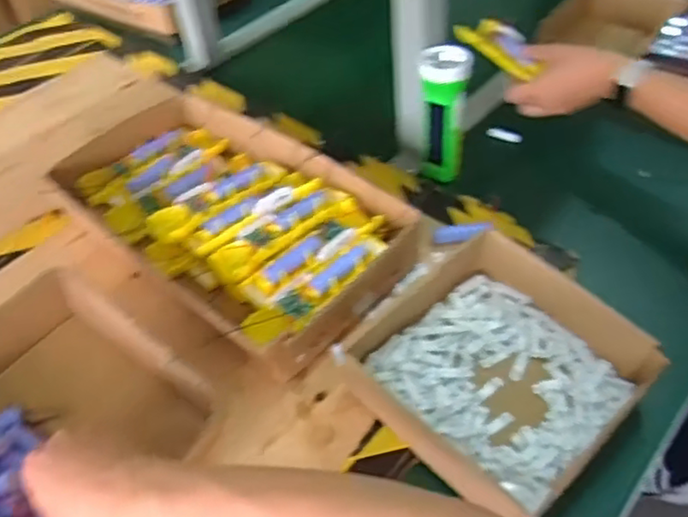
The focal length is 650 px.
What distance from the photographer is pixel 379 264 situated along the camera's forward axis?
2.108 ft

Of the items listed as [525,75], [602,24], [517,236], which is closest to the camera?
[517,236]

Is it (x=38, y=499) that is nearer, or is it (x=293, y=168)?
(x=38, y=499)

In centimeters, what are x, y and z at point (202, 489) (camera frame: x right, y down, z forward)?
(-9.1, 14.9, 41.8)

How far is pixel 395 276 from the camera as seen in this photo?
673 millimetres

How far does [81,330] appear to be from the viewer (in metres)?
0.662

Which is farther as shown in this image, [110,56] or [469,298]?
[110,56]

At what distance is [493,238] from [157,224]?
1.189ft

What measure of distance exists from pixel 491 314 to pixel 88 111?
0.679 m

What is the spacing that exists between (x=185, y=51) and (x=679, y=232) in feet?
2.585

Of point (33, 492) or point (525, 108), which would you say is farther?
point (525, 108)

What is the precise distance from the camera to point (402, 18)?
28.48 inches

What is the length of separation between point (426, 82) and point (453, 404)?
0.353 m

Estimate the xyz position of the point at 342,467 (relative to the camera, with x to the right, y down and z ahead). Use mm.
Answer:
(-1, 181, 562)

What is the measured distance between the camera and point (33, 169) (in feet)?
2.916

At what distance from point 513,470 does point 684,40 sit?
638 mm

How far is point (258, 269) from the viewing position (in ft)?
2.130

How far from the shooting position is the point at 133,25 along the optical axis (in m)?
1.081

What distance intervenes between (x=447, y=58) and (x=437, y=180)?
16.7cm

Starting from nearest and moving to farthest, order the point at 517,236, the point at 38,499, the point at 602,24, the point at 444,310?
1. the point at 38,499
2. the point at 444,310
3. the point at 517,236
4. the point at 602,24

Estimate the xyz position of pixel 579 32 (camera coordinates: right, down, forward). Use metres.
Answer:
(0.383, -0.367, 1.052)

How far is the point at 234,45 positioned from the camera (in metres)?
1.089

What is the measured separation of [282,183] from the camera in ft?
2.445
